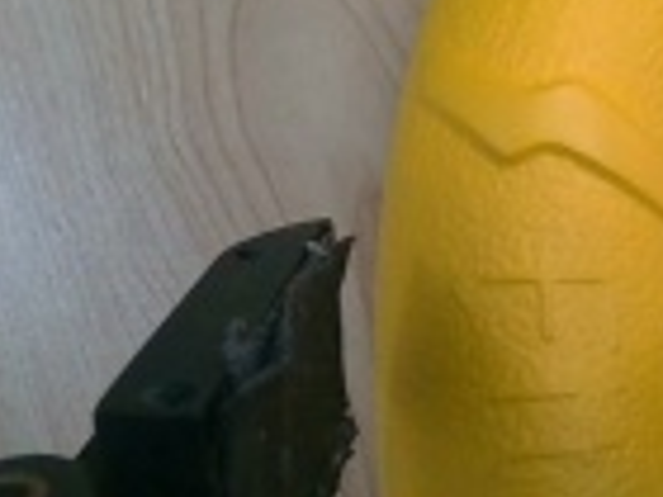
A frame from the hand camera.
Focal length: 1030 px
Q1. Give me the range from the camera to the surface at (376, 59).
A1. 15.7 centimeters

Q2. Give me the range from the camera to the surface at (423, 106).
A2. 11.6 centimeters

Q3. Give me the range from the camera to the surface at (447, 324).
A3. 10.8 centimeters

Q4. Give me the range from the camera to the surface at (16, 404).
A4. 16.2 centimeters

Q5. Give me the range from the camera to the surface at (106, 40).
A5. 16.7 centimeters

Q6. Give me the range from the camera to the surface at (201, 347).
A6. 7.9 centimeters

